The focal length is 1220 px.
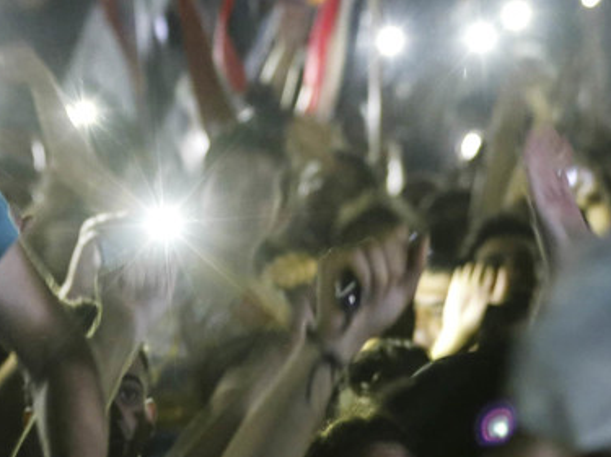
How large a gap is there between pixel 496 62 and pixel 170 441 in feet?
17.3

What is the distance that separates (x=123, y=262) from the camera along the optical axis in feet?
9.17

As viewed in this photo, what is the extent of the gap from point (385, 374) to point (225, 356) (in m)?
0.44

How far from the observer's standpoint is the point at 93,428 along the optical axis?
243 cm

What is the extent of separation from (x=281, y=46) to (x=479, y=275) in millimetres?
3162

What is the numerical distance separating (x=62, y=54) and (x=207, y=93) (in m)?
0.84

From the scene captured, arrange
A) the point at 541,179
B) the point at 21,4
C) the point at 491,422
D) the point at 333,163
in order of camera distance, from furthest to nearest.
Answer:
the point at 21,4
the point at 333,163
the point at 541,179
the point at 491,422

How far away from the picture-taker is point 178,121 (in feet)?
19.7

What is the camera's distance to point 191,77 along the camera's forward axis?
5.53m

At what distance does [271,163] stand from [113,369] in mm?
1525

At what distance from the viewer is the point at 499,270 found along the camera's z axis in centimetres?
345

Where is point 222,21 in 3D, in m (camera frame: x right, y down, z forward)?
(-0.42, -1.04, 6.13)

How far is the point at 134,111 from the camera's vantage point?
19.6 ft

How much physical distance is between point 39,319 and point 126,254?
348 mm

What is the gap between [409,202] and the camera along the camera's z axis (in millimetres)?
4928

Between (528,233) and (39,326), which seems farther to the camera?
(528,233)

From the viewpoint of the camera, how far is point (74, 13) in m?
6.01

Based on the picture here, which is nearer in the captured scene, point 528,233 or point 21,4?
point 528,233

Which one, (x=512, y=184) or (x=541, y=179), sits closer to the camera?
(x=541, y=179)

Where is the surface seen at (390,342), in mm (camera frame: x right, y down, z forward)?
(222, 307, 3346)

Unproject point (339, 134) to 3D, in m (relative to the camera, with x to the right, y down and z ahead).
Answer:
(0.14, -0.41, 5.43)

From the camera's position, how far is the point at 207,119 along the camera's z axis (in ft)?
17.9

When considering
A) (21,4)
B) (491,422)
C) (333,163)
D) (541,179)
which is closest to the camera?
(491,422)
